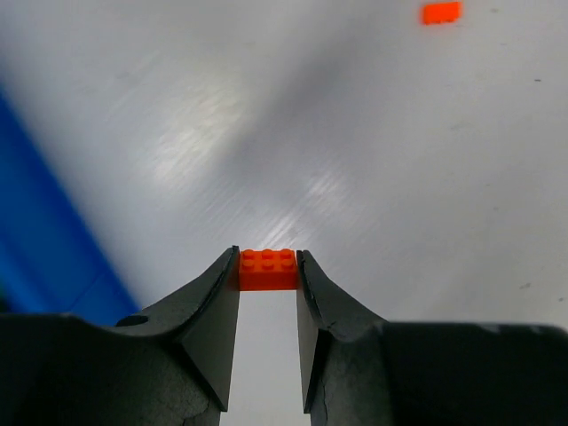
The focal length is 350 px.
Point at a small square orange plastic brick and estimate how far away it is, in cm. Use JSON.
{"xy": [267, 270], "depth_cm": 13.9}
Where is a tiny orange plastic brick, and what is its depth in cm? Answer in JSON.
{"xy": [437, 12], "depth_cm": 21.9}
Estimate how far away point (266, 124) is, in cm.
24.0
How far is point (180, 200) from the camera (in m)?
0.254
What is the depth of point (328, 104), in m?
0.238
